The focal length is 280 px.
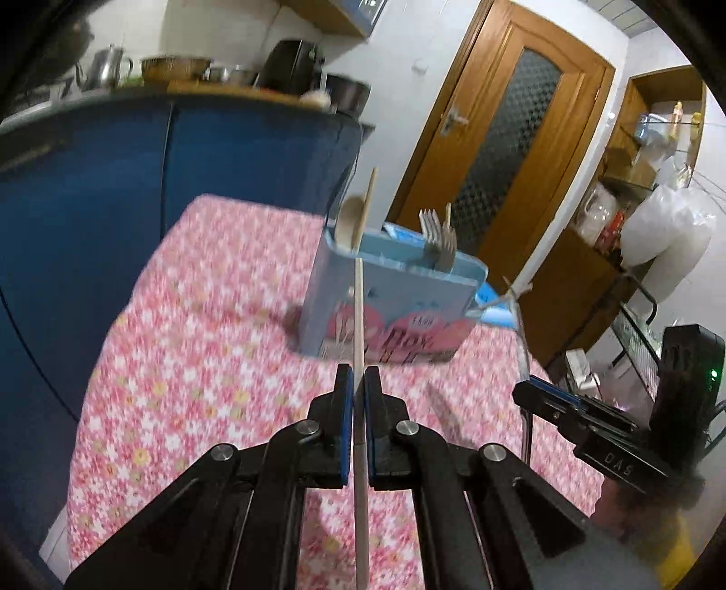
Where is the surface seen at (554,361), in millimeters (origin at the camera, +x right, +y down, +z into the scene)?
(507, 154, 600)

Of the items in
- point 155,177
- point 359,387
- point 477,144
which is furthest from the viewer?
point 477,144

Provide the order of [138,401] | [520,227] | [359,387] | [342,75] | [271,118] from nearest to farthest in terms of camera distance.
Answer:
[359,387] < [138,401] < [271,118] < [342,75] < [520,227]

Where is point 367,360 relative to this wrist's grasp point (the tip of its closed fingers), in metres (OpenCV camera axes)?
(0.006, 0.023, 0.147)

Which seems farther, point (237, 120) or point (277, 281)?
point (237, 120)

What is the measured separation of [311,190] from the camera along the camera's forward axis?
1.115m

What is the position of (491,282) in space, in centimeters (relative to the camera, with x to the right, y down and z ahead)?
(78.1, -12.5, 156.5)

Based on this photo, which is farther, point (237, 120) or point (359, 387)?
point (237, 120)

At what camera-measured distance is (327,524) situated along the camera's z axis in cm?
14.3

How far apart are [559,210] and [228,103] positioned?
161.6 cm

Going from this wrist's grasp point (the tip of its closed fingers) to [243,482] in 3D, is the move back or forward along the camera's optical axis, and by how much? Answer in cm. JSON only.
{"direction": "back", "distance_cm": 6.9}

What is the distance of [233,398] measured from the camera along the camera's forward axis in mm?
194

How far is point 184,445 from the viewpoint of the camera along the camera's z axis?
5.80 inches

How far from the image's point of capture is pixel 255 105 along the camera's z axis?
1.681 ft

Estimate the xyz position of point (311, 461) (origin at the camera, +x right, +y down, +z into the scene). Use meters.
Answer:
(-0.014, 0.043, 0.066)

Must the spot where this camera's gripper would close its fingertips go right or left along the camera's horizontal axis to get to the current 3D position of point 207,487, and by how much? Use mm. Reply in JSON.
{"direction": "left", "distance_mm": 39}

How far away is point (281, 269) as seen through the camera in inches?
13.69

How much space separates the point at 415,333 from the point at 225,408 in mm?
182

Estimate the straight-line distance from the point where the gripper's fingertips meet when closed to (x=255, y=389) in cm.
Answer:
12.2

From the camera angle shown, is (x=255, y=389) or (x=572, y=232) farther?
(x=572, y=232)

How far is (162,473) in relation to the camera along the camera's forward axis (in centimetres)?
12.3

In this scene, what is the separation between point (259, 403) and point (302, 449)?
0.494ft

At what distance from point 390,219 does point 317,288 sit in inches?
54.40

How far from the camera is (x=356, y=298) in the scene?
141mm

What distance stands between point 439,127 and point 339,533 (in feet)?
4.867

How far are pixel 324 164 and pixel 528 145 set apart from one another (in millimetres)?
1061

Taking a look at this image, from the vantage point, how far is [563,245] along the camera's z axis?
3.771 ft
